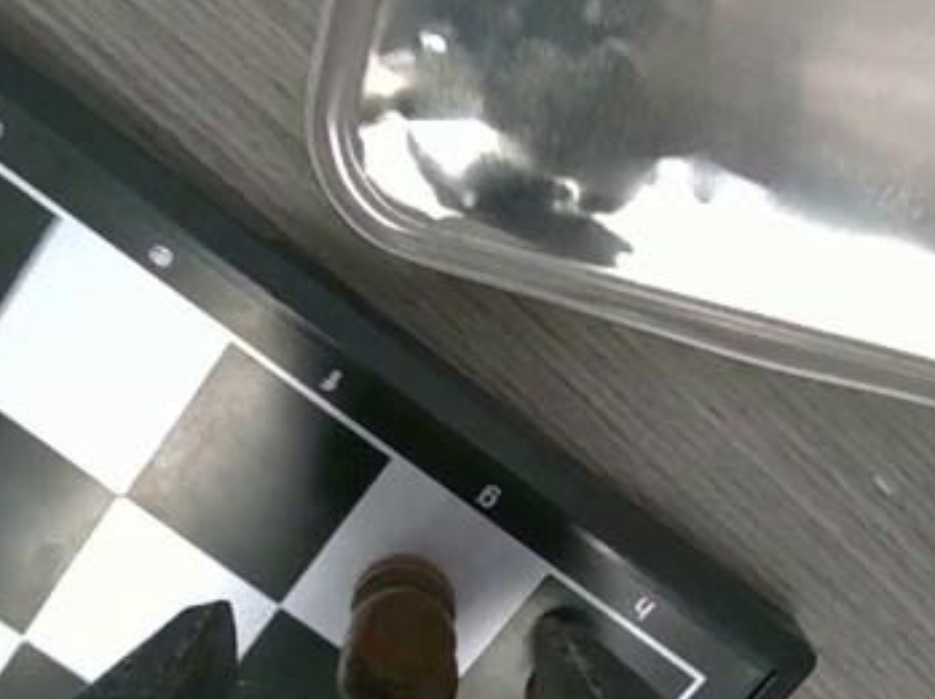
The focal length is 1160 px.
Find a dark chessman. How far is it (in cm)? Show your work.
Position in the image: (403, 636)
Edge pixels: (344, 642), (456, 642)
Size in the image = 456 - 344 = 112 px
Real size: about 1.6 cm
Distance from the camera = focal length * real size / size in the image = 1160 * 1.6 / 112 = 16.6 cm
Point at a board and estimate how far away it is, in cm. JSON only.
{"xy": [62, 437], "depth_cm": 18.8}
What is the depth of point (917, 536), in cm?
20.3
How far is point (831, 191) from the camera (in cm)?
18.5
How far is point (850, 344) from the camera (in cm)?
19.3
